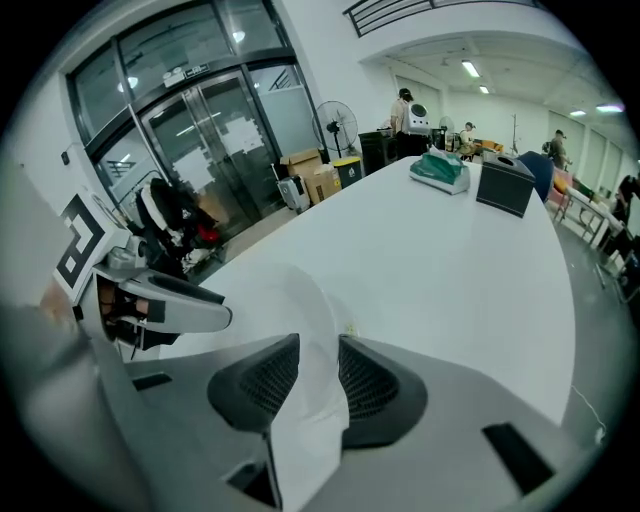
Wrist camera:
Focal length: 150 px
camera range to point (319,196):
6.6 ft
range point (248,169) to point (303,189):
3.3 ft
depth of point (373,150):
7.0 ft
point (248,169) depth:
6.5 ft
point (233,225) range from camera:
7.4 ft
point (303,189) distance from viewpoint:
6.3 ft
point (227,223) distance to camera:
7.1 ft
